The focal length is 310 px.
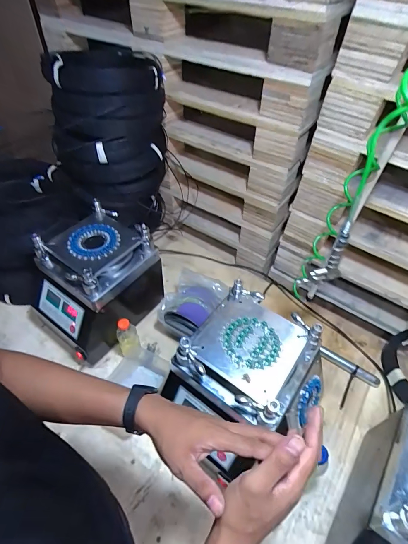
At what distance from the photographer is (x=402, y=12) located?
0.561m

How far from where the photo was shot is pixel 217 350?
559mm

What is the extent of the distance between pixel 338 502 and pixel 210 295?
1.725 feet

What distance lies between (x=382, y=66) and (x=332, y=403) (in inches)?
30.09

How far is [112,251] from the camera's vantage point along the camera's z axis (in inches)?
28.47

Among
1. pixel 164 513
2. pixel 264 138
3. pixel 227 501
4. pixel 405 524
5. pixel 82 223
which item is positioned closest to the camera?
pixel 227 501

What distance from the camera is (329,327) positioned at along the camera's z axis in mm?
914

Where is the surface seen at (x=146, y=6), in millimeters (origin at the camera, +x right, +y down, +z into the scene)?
(-152, -705, 812)

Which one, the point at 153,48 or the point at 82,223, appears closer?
the point at 82,223

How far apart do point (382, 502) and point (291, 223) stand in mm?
721

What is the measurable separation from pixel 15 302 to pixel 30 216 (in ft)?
1.045

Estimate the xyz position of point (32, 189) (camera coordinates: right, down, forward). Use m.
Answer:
(-0.538, -0.258, 0.957)

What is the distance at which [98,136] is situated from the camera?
32.01 inches

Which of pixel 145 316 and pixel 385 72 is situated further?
pixel 145 316

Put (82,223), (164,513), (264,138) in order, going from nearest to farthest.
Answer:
(164,513)
(82,223)
(264,138)

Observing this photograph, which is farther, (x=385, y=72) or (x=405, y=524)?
(x=385, y=72)

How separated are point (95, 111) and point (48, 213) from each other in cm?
27.8

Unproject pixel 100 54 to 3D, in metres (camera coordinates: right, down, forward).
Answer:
(-0.341, -0.719, 1.010)

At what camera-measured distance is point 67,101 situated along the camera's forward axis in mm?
755

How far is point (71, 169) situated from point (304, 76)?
700 millimetres

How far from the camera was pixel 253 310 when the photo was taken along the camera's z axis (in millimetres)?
623

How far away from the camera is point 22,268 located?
0.837 meters

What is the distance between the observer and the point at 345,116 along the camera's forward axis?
0.715 m
